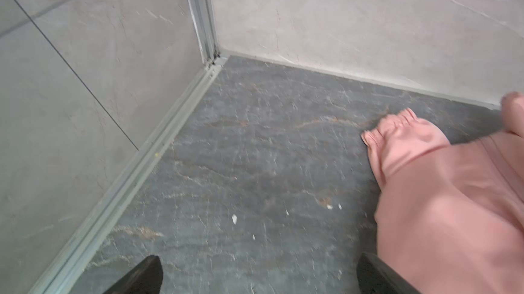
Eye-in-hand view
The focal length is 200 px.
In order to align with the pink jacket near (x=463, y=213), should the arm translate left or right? Right.
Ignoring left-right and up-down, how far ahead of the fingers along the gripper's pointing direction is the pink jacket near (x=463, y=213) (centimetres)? About 6.9 cm.
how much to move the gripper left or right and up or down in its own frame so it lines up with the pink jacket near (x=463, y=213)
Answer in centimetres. Right by 17.4 cm; down by 3.2 cm.
